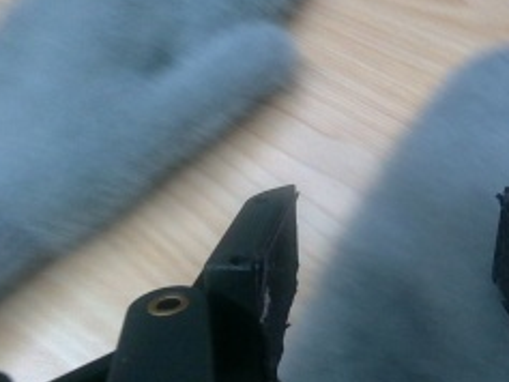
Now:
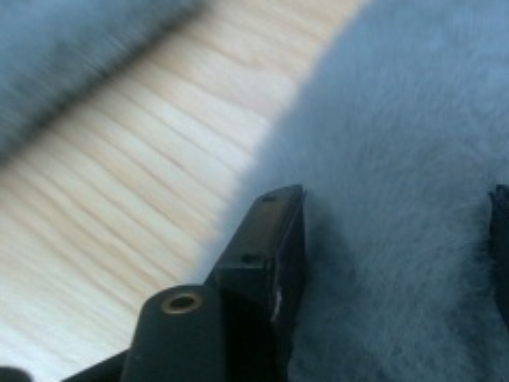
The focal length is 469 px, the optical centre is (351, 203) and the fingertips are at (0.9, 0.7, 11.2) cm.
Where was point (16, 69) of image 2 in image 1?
[143, 141]
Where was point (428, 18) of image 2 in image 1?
[494, 114]
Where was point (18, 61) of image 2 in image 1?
[146, 134]
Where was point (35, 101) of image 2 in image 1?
[158, 168]
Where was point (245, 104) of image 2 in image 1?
[330, 173]
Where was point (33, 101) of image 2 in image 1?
[157, 168]
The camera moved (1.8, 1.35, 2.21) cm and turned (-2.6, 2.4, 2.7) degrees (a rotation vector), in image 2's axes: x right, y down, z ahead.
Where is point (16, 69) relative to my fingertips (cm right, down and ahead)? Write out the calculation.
Match in image 1: (143, 141)
Lens distortion: small
Without the rotation = (143, 141) rotated by (2.6, -2.4, -2.7) degrees = (114, 128)
Shift in x = 114 − 16 = 98 px
Pixels from centre = 114 − 351 = -237 px
Depth = (focal length × move right − pixels from centre × move ahead) ÷ shift = (469 × 1.8 − (-237) × 2.21) ÷ 98 = (844.2 − (-523.77)) ÷ 98 = 1367.97 ÷ 98 = 14.0 cm
Right of the camera = (x − centre x) × depth ÷ focal length = (16 − 351) × 14.0 ÷ 469 = -10.0 cm
Down from the camera = (y − centre y) × depth ÷ focal length = (69 − 203) × 14.0 ÷ 469 = -4.0 cm
Offset = (right, down, depth) − fingertips = (-10.0, -4.0, 14.0) − (0.9, 0.7, 11.2) = (-10.9, -4.7, 2.8) cm
Is that point where the fingertips would close? no
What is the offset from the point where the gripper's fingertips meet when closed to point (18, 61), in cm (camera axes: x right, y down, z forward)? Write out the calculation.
Match in image 1: (146, 134)
Lens distortion: small
Without the rotation = (146, 134) rotated by (2.6, -2.4, -2.7) degrees = (117, 121)
Shift in x = 117 − 18 = 99 px
Pixels from centre = 117 − 351 = -234 px
Depth = (focal length × move right − pixels from centre × move ahead) ÷ shift = (469 × 1.8 − (-234) × 2.21) ÷ 99 = (844.2 − (-517.14)) ÷ 99 = 1361.34 ÷ 99 = 13.8 cm
Right of the camera ≈ -10.0 cm
Down from the camera ≈ -4.2 cm
Offset = (right, down, depth) − fingertips = (-10.0, -4.2, 13.8) − (0.9, 0.7, 11.2) = (-10.9, -4.9, 2.6) cm
Is that point where the fingertips would close? no
